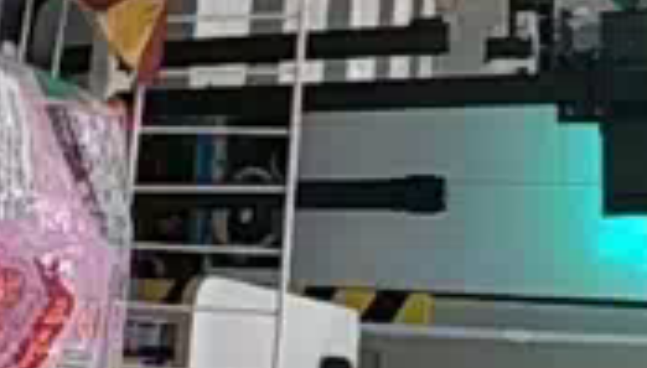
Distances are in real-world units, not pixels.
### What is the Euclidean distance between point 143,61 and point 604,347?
Around 5.5 feet.

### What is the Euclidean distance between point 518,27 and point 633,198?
Around 25.0 feet.

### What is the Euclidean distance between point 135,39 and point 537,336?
Around 5.4 feet.

